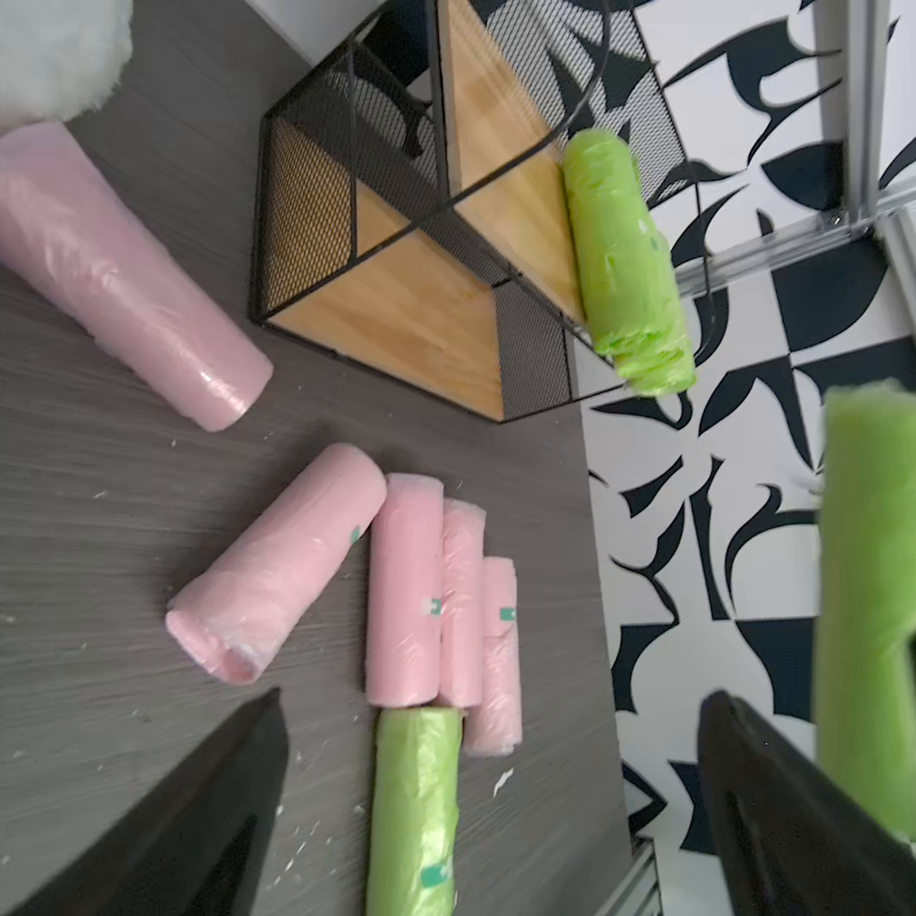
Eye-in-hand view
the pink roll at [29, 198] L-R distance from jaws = left 18.0 centimeters
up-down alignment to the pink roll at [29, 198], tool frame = up 7.7 centimeters
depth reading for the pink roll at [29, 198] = 20.2 centimeters
